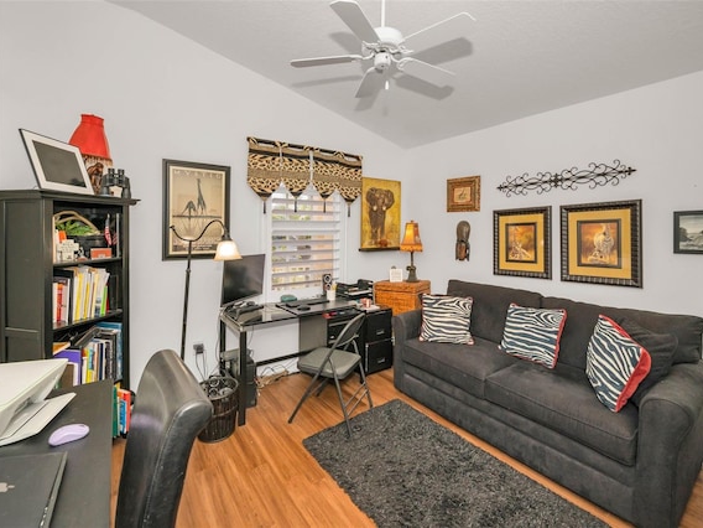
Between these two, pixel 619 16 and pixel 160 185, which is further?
pixel 160 185

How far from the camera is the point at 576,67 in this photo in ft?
8.10

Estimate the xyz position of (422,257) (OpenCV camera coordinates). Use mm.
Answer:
(930, -89, 4474)

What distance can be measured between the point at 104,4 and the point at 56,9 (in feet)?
1.08

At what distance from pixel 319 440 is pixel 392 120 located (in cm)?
324

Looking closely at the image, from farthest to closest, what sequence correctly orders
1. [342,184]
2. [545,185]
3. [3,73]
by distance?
1. [342,184]
2. [545,185]
3. [3,73]

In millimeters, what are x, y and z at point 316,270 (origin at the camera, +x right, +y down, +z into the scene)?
(-392, 77, 3935)

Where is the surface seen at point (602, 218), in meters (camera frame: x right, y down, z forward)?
(2.07, -0.37, 2.81)

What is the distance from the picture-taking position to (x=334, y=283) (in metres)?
4.01

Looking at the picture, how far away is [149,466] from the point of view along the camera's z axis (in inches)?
30.5

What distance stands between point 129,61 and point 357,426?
11.2ft

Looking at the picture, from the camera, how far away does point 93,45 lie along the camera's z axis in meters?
2.67

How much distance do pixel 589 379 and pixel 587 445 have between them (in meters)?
0.47

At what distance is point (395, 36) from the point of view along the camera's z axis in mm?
1586

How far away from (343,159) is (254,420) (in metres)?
2.79

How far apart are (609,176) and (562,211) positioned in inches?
16.9

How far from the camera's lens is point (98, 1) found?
8.80 ft

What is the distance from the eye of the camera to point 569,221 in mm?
3011

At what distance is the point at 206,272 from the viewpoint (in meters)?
3.25

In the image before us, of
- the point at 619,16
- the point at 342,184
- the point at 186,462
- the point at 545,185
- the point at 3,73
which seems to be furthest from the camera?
the point at 342,184

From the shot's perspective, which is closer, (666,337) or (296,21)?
(666,337)

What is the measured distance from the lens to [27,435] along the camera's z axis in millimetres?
1054
